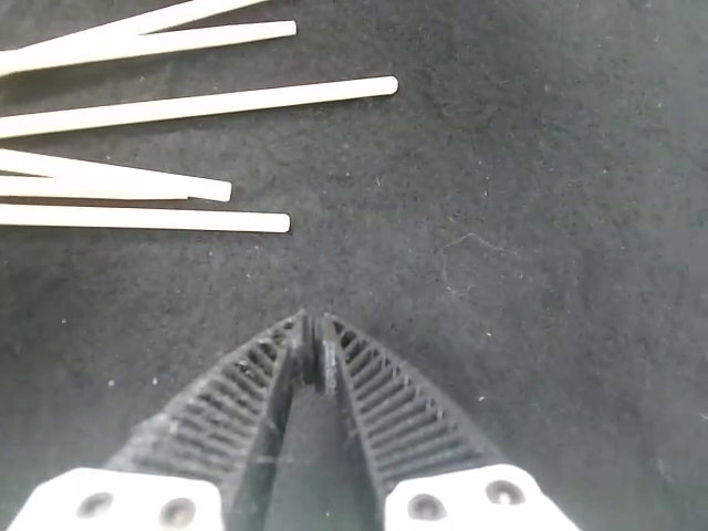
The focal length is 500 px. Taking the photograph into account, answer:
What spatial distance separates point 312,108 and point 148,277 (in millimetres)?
79

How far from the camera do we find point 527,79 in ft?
0.638

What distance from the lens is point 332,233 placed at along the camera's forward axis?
6.53 inches

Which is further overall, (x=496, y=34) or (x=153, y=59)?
(x=496, y=34)

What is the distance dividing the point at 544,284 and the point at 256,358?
0.109 metres

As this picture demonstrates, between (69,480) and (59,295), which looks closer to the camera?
(69,480)

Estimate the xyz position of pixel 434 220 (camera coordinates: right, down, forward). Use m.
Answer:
(0.030, -0.013, 0.173)

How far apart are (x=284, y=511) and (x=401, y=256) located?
0.084 meters

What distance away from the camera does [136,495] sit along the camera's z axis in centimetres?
7.2

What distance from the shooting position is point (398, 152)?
0.177 meters

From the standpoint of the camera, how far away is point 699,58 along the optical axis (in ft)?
0.697

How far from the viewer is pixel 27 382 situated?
5.52 inches

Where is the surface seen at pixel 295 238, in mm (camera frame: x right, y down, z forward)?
(-17, -6, 163)

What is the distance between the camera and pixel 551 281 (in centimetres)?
17.6

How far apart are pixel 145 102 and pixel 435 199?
0.102m

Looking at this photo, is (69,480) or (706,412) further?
(706,412)

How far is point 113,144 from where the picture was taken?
0.526 ft

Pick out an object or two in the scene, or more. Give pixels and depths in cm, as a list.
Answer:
- chopsticks (166, 108): 16.6 cm
